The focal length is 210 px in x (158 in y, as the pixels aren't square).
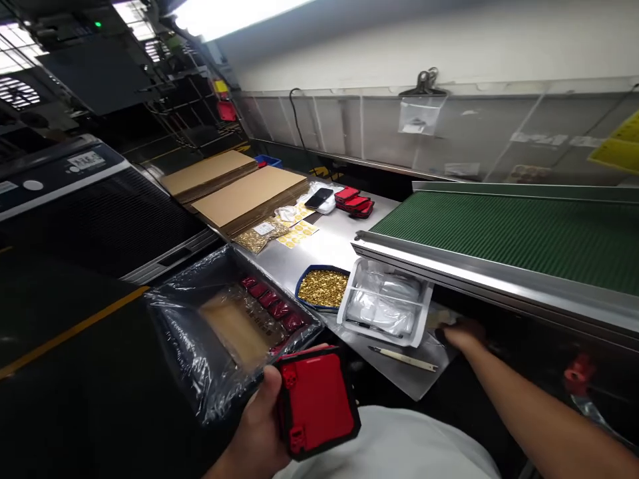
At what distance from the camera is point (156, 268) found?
1190 mm

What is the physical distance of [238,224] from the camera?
88.4 centimetres

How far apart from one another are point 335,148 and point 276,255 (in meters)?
0.67

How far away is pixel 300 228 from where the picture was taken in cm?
91.0

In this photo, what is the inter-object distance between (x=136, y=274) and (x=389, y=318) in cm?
138.2

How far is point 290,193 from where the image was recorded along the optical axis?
3.179ft

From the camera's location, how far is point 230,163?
1.14 metres

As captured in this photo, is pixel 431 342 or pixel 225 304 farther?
pixel 225 304

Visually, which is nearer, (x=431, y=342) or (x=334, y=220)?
(x=431, y=342)

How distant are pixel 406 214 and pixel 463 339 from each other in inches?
16.74

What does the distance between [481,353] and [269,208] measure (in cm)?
88.4

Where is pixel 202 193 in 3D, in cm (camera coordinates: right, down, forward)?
(-62.1, -32.4, 105.8)

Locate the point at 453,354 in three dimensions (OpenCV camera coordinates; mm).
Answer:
(329, 378, 528)

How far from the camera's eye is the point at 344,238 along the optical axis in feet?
3.02

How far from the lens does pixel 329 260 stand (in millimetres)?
866

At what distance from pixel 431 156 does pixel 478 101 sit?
0.22m

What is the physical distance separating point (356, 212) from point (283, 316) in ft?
2.05

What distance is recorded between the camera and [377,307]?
594 millimetres

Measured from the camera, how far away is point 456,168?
0.65 metres

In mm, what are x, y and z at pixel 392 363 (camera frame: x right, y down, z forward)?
(184, 417, 534)

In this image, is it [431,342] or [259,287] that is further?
[259,287]
